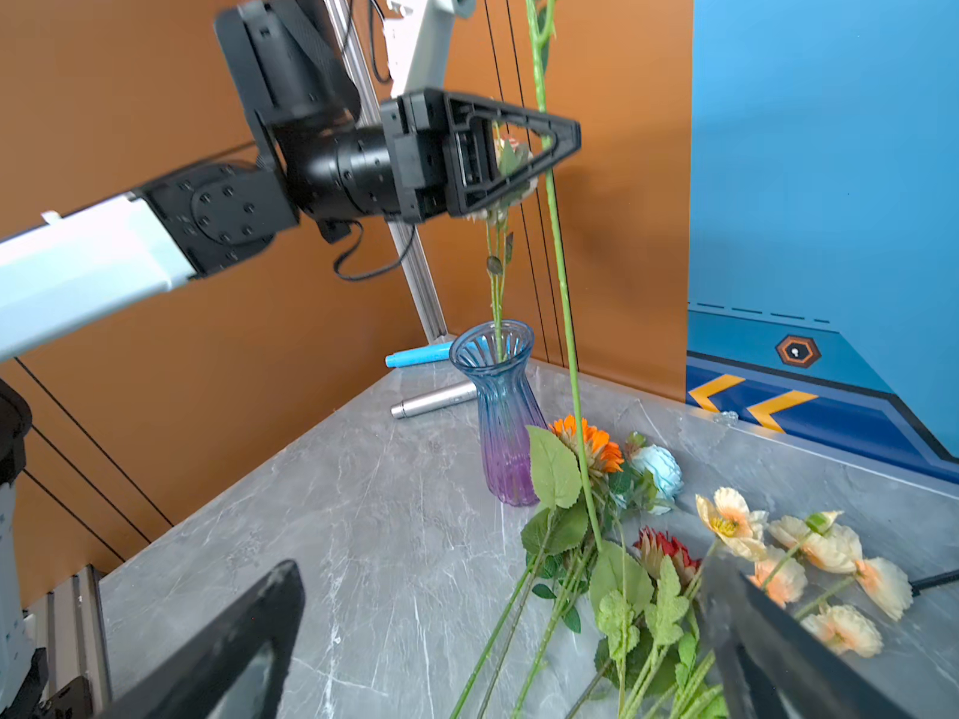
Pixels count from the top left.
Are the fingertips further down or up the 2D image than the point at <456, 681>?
Up.
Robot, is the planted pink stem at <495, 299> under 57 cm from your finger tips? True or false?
True.
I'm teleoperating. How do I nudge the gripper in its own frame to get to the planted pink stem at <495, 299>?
1.2 cm to the left; 8.3 cm down; 41.5 cm forward.
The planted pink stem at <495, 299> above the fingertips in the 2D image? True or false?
True.
